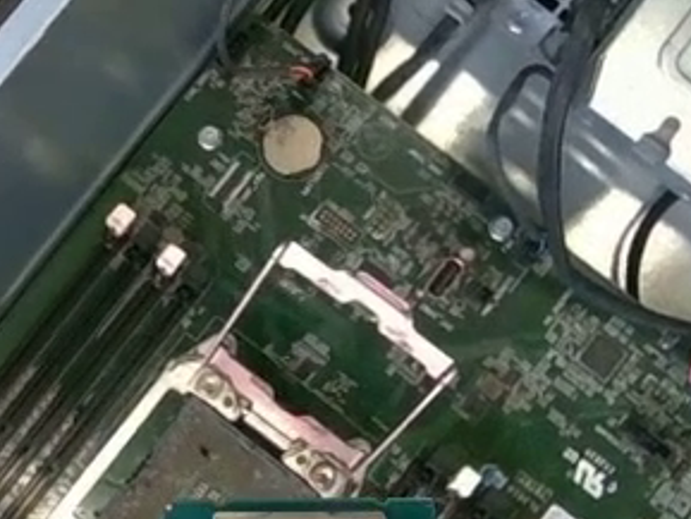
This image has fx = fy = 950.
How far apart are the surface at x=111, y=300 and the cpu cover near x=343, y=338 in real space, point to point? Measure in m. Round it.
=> roughly 0.08m
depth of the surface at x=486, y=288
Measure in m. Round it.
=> 0.31m.
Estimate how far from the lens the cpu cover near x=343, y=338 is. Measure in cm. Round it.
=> 31cm, roughly.
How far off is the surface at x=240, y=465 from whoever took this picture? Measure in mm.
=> 304mm, roughly.
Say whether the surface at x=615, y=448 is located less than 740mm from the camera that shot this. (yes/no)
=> Yes
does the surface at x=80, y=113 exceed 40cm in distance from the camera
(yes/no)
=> No
